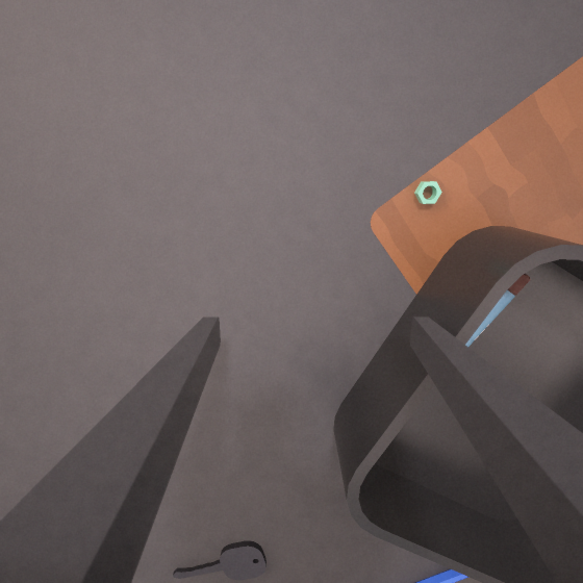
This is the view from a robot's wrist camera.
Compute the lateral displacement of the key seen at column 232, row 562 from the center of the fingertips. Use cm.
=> 4.7 cm to the left
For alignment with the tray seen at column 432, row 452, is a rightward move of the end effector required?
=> yes
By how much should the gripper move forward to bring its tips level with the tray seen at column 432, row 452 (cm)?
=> about 3.6 cm
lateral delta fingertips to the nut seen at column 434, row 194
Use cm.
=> 5.6 cm to the right
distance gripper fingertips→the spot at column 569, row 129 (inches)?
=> about 5.8 in
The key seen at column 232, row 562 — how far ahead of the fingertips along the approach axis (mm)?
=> about 33 mm
